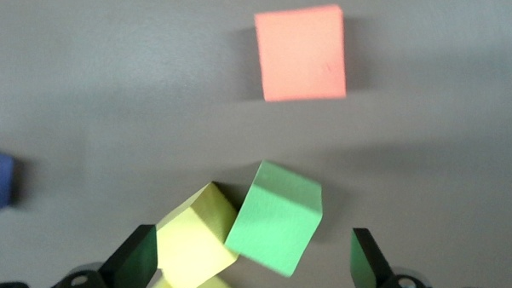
the orange block at [302, 54] from gripper fingertips: 13 centimeters
